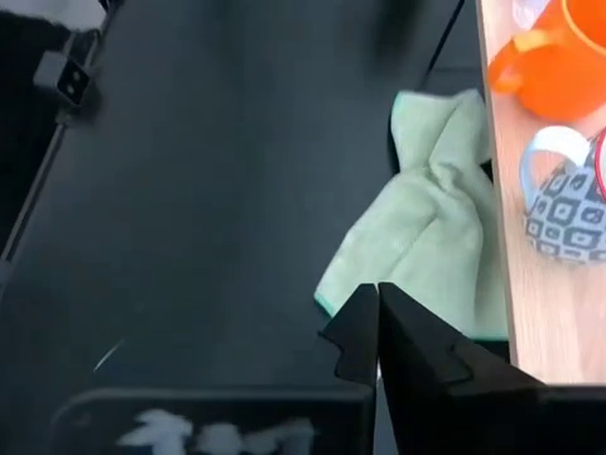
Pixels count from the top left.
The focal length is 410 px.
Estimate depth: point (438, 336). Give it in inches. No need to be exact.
about 3 in
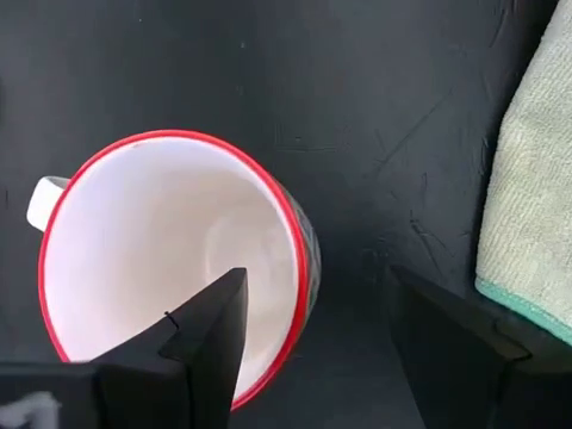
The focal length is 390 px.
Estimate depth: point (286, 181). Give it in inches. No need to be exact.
about 8 in
